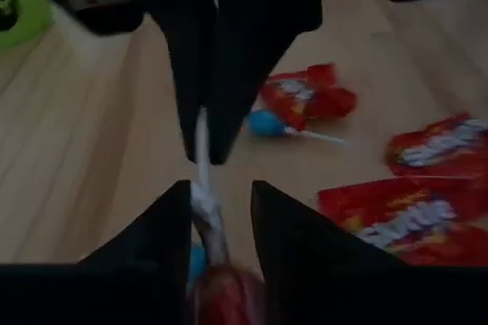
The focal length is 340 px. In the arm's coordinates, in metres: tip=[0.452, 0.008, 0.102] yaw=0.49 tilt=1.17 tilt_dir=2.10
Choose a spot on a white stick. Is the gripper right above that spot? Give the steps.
White stick: pixel (204, 172)
Going straight down, the gripper lands at: (232, 314)
Error right in the picture ≈ -0.007 m
Error up in the picture ≈ 0.008 m
Picture right, in the arm's axes = (cos(yaw), sin(yaw)) = (cos(0.49), sin(0.49)) = (0.882, 0.471)
Picture up, in the arm's axes = (-sin(yaw), cos(yaw)) = (-0.471, 0.882)
Move = error right * picture right + error up * picture up = -0.007 * (0.882, 0.471) + 0.008 * (-0.471, 0.882) = (-0.010, 0.004) m
Goal = tip + move = (0.452, 0.008) + (-0.010, 0.004) = (0.442, 0.012) m
Length of the move = sqrt((-0.010)^2 + 0.004^2) = 0.011 m
Lined up (within 0.02 m)? 0.011 < 0.02, so yes
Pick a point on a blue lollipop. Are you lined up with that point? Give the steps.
Blue lollipop: pixel (267, 125)
Going straight down, the gripper lands at: (232, 314)
Error right in the picture ≈ 0.035 m
Error up in the picture ≈ 0.125 m
Picture right, in the arm's axes = (cos(yaw), sin(yaw)) = (cos(0.49), sin(0.49)) = (0.882, 0.471)
Picture up, in the arm's axes = (-sin(yaw), cos(yaw)) = (-0.471, 0.882)
Move = error right * picture right + error up * picture up = 0.035 * (0.882, 0.471) + 0.125 * (-0.471, 0.882) = (-0.028, 0.127) m
Goal = tip + move = (0.452, 0.008) + (-0.028, 0.127) = (0.424, 0.135) m
Length of the move = sqrt((-0.028)^2 + 0.127^2) = 0.130 m
Lined up (within 0.02 m)? 0.130 >= 0.02, so no
